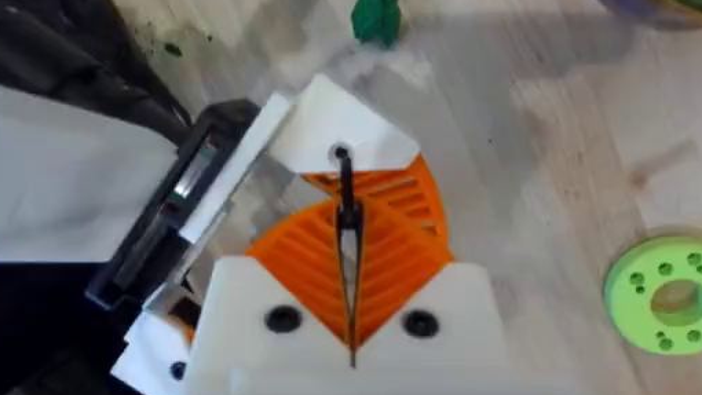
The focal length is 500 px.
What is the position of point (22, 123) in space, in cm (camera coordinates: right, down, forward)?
(-9.4, -2.1, 14.1)

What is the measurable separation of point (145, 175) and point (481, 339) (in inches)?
5.25

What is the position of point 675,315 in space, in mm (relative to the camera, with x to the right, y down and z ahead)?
(238, 87, 377)

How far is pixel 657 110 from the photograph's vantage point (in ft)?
1.13

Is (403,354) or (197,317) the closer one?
(403,354)

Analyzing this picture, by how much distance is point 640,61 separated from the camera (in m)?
0.34

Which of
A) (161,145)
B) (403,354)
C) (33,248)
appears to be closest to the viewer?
(403,354)

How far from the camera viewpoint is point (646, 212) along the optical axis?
364 mm

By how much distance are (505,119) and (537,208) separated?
2.81 inches

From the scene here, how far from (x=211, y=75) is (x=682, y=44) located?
0.33 meters

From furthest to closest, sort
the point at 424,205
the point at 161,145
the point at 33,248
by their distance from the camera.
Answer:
the point at 424,205, the point at 161,145, the point at 33,248

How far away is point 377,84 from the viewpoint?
14.40 inches

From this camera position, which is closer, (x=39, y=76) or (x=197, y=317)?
(x=39, y=76)

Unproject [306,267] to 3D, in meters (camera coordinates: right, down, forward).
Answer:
(-0.015, 0.023, 0.164)

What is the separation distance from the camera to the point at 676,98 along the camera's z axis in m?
0.34

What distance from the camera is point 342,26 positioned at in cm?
35.8

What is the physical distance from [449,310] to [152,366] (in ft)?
0.52

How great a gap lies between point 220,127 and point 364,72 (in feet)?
0.64

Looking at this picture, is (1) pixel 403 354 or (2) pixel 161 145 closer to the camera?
(1) pixel 403 354

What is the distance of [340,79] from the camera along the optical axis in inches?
14.51

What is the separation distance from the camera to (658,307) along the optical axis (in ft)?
1.24

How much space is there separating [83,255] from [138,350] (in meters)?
0.07

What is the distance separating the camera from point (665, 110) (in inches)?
13.49
